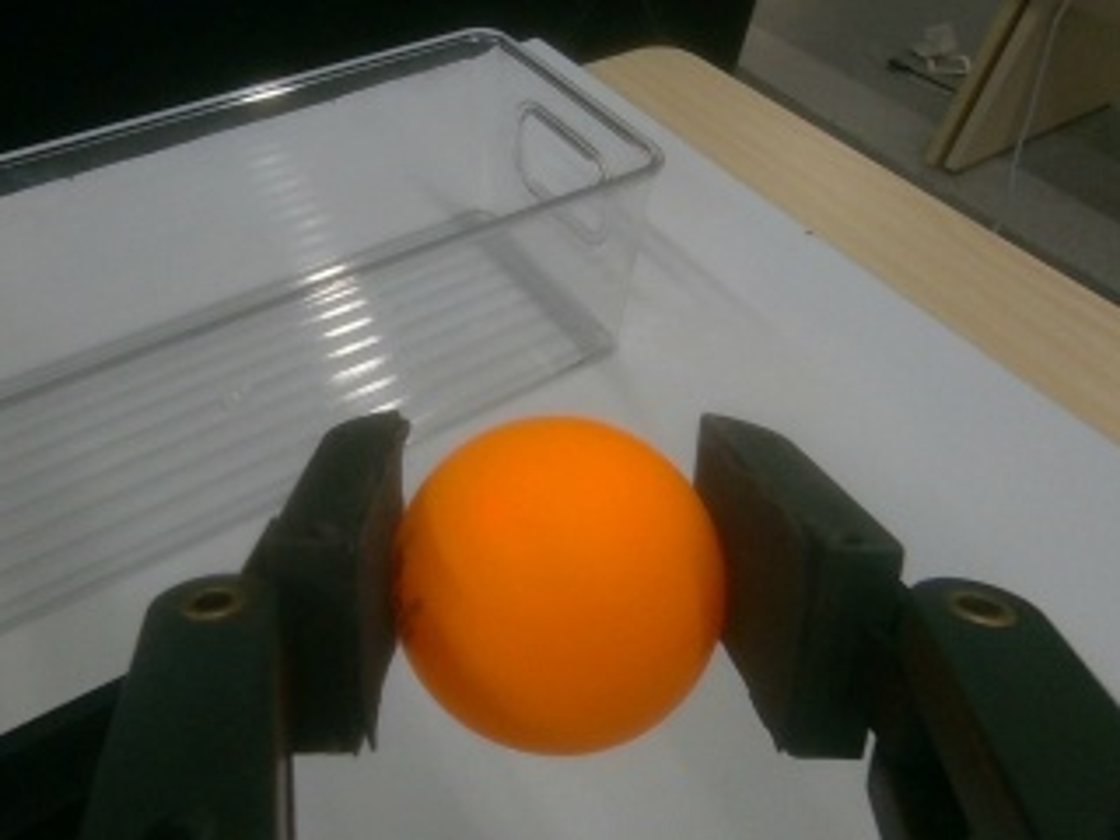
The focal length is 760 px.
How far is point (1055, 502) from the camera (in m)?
0.229
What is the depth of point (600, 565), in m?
0.072
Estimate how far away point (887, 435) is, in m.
0.244
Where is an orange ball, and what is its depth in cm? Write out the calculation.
Pixel: (558, 551)
Endpoints: (397, 586), (726, 586)
Size in pixels = 726 − 397 = 329 px
Actual size ≈ 3.4 cm
Depth = focal length × actual size ÷ size in pixels = 760 × 3.4 ÷ 329 = 7.9 cm
